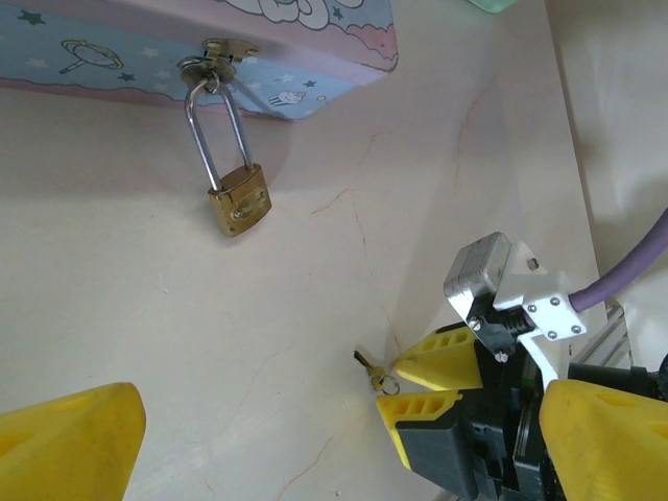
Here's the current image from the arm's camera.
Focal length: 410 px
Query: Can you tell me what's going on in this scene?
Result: A robotic gripper with yellow fingers is holding or reaching for a small item with a metal ring on a pale, veined surface. At the top is a pastel box with cartoon decorations, and a padlock hangs from its clasp. More yellow fingers poke in at the lower edges of the view.
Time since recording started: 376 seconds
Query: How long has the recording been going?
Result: 376 seconds
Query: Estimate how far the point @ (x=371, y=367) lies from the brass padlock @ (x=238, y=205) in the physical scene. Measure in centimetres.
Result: 13.7
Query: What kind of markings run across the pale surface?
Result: Thin, brownish vein-like lines run across it, a bit like marble.
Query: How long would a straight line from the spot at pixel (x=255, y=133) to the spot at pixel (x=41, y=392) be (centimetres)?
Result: 15.6
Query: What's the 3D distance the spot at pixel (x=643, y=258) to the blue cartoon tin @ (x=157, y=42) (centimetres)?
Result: 19.4
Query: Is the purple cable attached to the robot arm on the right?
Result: Yes, a purple cable runs into the metal part of that arm.
